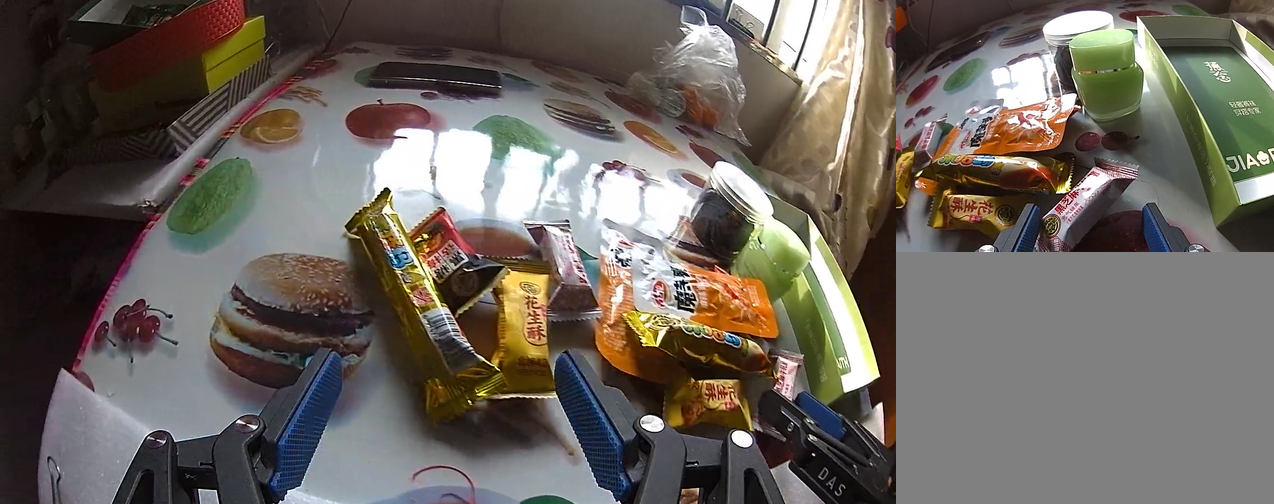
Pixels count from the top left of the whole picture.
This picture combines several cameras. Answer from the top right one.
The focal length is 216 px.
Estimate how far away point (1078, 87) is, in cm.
16.0
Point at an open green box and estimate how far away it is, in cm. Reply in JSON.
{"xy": [1244, 110], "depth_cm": 15.7}
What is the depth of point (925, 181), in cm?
15.8
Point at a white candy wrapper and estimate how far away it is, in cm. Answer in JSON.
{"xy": [1083, 211], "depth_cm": 11.1}
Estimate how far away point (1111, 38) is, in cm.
13.8
